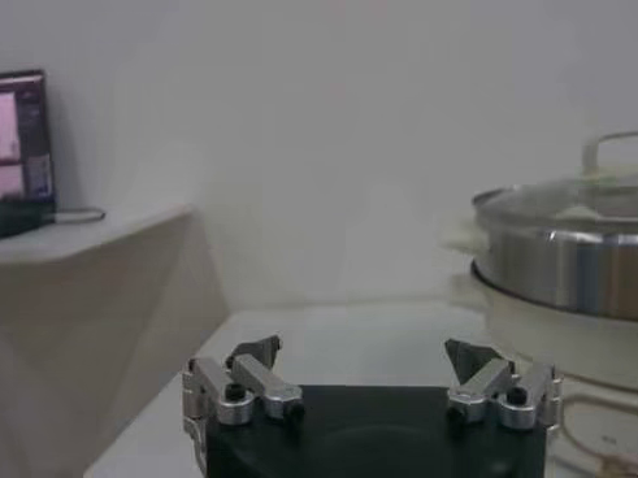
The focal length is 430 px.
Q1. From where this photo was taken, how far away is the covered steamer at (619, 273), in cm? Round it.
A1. 29 cm

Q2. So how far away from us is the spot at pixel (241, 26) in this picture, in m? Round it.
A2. 0.75 m

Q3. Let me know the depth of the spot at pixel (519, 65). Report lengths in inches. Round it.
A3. 27 in

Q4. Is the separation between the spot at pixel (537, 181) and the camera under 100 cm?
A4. yes

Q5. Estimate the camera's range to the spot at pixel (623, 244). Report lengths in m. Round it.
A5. 0.28 m

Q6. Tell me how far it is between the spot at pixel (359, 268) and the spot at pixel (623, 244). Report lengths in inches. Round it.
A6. 21 in

